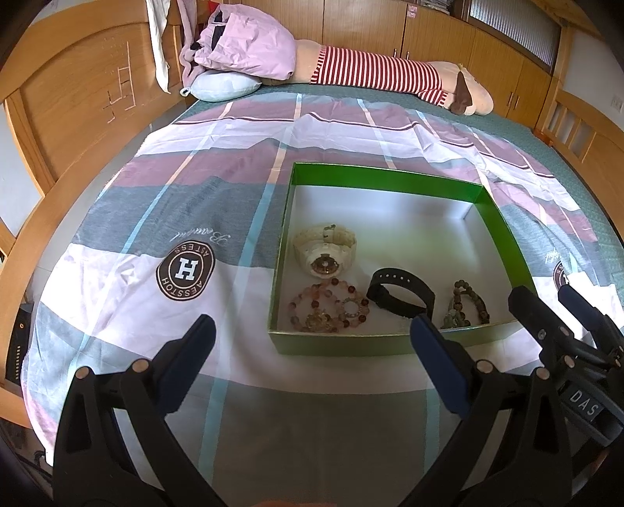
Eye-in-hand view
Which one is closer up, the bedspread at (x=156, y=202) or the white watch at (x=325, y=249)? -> the white watch
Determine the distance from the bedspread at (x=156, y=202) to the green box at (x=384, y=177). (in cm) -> 35.9 centimetres
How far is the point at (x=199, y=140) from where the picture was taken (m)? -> 0.469 metres
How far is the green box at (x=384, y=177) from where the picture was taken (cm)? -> 29.1 centimetres
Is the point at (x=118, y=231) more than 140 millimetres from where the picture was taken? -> yes
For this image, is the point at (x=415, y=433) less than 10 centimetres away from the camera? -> no
